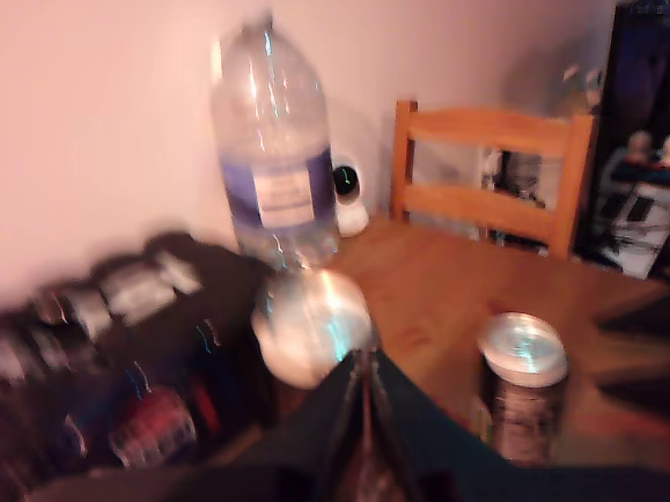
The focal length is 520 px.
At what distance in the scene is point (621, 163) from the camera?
1.834 metres

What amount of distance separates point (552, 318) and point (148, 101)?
0.534 meters

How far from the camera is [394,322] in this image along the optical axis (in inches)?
24.81

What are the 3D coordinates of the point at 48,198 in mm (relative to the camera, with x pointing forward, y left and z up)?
(564, 303, 56)

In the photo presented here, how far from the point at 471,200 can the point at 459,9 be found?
48.1 cm

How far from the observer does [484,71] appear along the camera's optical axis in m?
1.260

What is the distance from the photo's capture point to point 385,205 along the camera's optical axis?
107.5 cm

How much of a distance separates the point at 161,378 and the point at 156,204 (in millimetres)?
317

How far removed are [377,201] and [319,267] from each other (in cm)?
34.0

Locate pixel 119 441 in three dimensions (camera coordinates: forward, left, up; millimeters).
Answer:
(377, 153, -135)

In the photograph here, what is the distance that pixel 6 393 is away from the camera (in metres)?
0.402

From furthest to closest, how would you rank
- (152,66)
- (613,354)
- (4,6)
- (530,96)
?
(530,96)
(152,66)
(613,354)
(4,6)

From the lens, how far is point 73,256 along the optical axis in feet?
1.966

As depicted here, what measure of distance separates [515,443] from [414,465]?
0.373 meters

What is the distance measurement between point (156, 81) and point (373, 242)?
379 mm

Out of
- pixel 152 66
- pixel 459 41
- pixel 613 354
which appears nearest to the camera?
pixel 613 354

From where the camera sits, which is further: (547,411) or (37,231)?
(37,231)

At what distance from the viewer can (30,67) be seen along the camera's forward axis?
0.518 meters

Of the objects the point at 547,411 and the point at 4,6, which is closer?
the point at 547,411

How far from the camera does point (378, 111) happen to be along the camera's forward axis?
38.70 inches

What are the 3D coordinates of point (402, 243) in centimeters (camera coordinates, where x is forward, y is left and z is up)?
(80.5, -10.4, 1.2)

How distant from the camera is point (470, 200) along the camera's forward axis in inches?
34.71

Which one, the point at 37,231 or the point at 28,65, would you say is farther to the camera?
the point at 37,231
